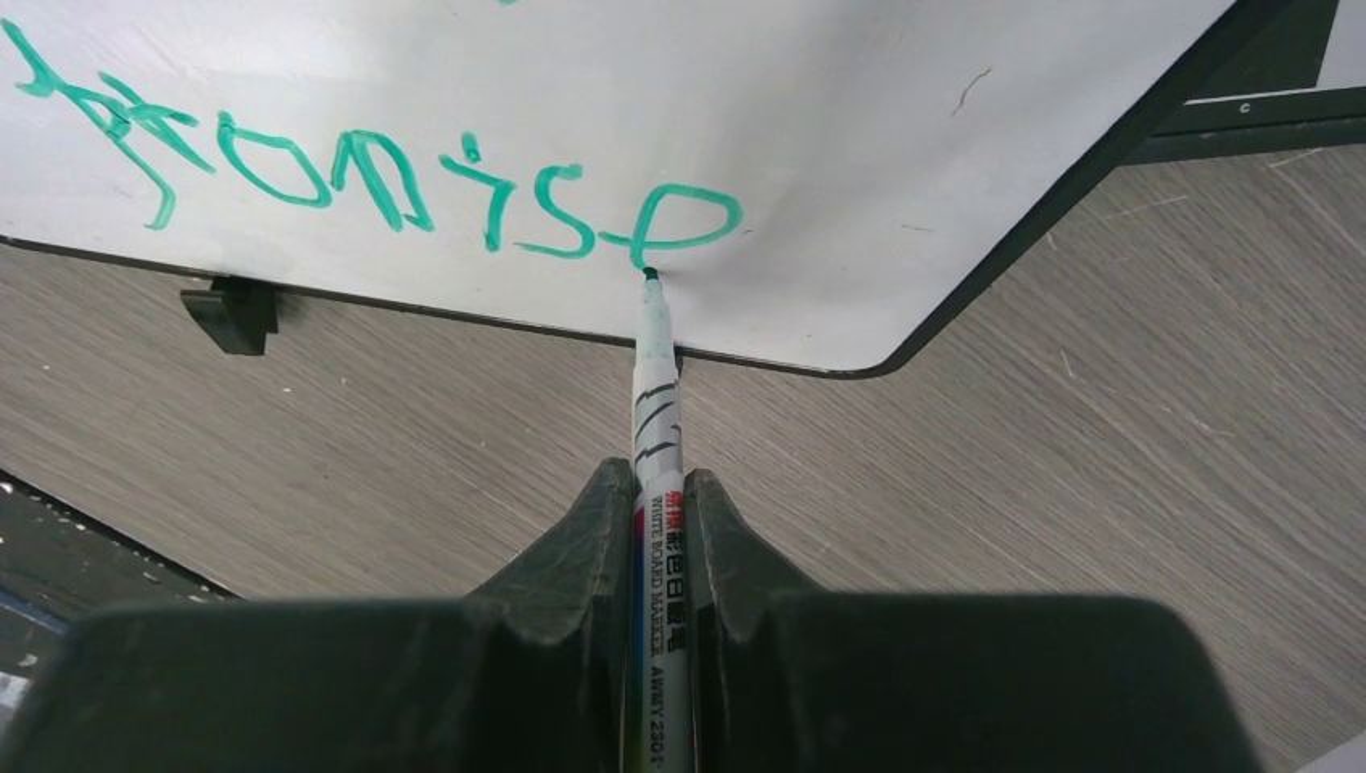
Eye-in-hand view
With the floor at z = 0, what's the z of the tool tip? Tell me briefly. I'd estimate 11 cm.
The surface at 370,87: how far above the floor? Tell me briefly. It's 10 cm up.
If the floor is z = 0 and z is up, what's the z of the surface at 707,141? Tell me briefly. Its height is 10 cm.
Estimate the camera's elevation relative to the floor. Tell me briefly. It's 24 cm up.
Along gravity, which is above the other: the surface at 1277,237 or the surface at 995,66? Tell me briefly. The surface at 995,66 is higher.
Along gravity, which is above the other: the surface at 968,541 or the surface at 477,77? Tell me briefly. It's the surface at 477,77.
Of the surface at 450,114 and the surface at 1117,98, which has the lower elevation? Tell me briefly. It's the surface at 450,114.
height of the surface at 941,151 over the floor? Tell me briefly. It's 11 cm up.
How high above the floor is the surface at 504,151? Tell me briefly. Its height is 9 cm.
